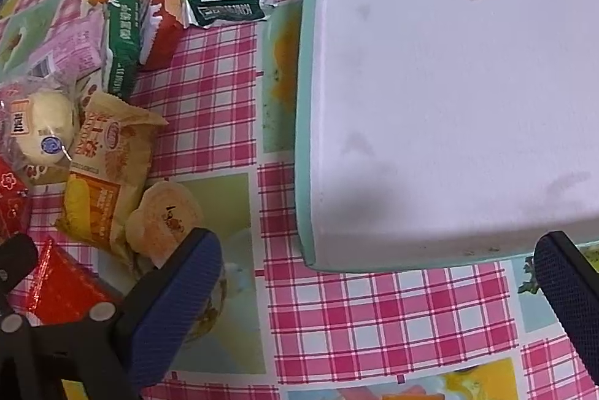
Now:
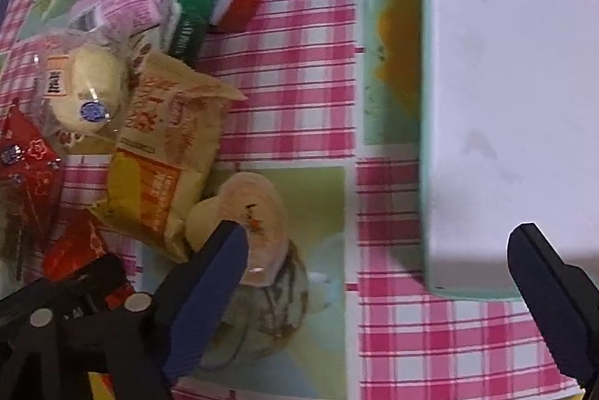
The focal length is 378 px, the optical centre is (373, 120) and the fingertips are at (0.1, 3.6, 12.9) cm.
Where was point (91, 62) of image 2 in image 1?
[47, 104]
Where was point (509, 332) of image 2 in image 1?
[400, 306]
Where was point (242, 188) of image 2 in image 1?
[163, 193]
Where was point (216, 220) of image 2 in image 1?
[144, 221]
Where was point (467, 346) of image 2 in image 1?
[362, 321]
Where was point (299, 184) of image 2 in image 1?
[212, 190]
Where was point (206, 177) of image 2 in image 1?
[140, 190]
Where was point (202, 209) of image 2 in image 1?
[135, 214]
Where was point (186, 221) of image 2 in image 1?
[125, 226]
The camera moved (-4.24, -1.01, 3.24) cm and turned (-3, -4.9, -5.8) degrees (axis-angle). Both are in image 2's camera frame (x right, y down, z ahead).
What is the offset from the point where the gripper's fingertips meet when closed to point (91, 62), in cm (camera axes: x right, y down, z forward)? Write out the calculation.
In image 1: (47, 104)
Lens distortion: too large to triangulate
Depth ≈ 17.8 cm
Right of the camera ≈ -17.0 cm
Down from the camera ≈ -3.5 cm
Offset = (right, down, depth) - fingertips = (-17.0, -3.5, 17.8) - (0.1, 3.6, 12.9) = (-17.1, -7.1, 4.9) cm
Between the fingers? no
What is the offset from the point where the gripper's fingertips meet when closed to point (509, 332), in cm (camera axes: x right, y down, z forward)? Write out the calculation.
In image 1: (400, 306)
Lens distortion: too large to triangulate
Depth ≈ 14.4 cm
Right of the camera ≈ 6.1 cm
Down from the camera ≈ 9.6 cm
Offset = (right, down, depth) - fingertips = (6.1, 9.6, 14.4) - (0.1, 3.6, 12.9) = (6.0, 6.0, 1.5) cm
Between the fingers? no
